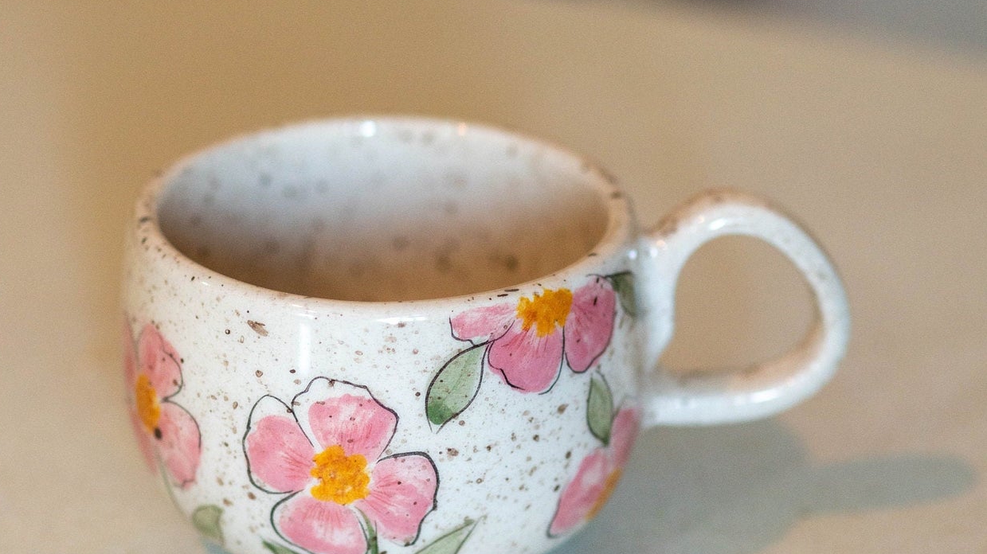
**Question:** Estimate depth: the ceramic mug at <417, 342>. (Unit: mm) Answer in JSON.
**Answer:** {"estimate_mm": 333}

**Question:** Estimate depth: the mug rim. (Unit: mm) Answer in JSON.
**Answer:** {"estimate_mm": 334}

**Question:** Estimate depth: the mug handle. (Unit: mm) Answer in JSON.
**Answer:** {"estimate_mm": 376}

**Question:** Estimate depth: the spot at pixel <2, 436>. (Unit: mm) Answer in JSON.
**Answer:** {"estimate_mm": 415}

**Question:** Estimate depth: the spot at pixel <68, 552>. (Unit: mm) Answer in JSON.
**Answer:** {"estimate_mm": 383}

